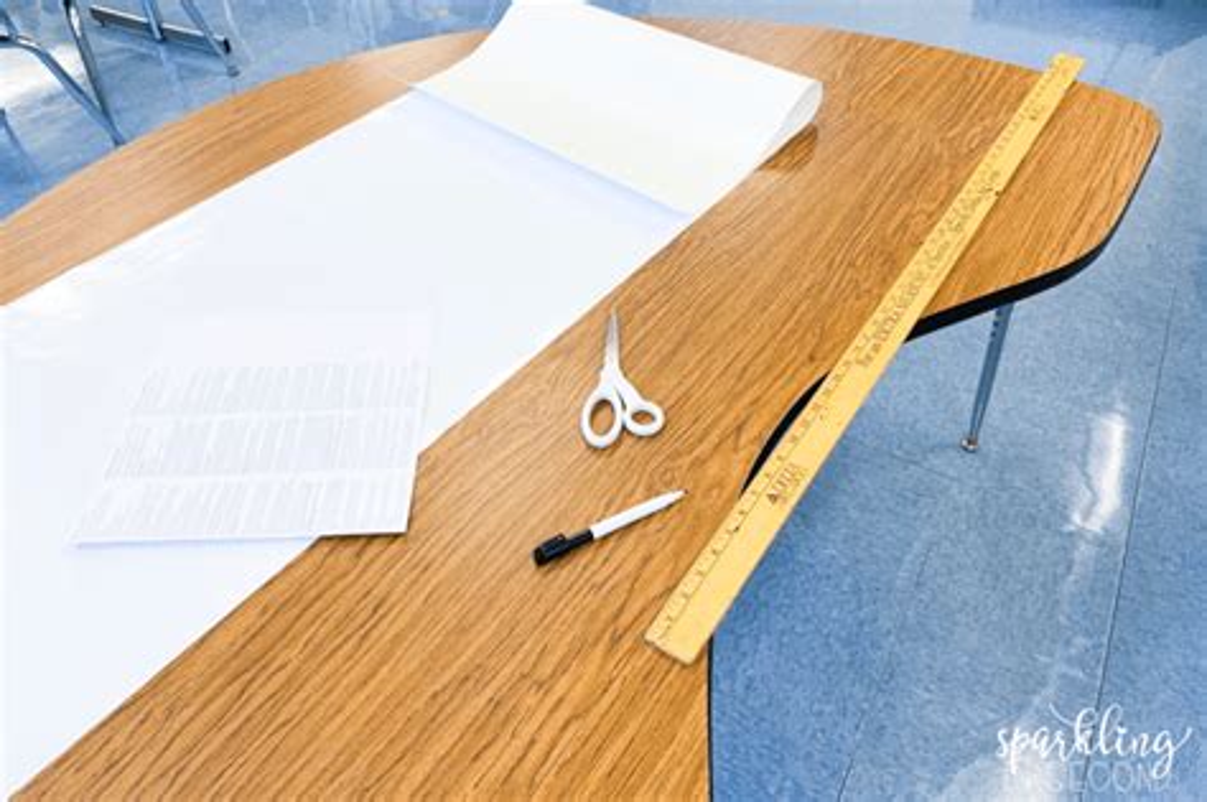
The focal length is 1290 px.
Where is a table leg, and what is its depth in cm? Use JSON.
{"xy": [989, 375], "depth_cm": 201.4}
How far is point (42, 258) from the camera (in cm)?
135.8
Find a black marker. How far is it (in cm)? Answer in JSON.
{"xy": [602, 528], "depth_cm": 109.0}
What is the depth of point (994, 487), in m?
2.097
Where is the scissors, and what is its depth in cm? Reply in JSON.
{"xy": [620, 398], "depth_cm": 119.1}
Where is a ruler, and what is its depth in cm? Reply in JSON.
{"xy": [849, 385], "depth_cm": 121.5}
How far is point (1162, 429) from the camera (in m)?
2.206
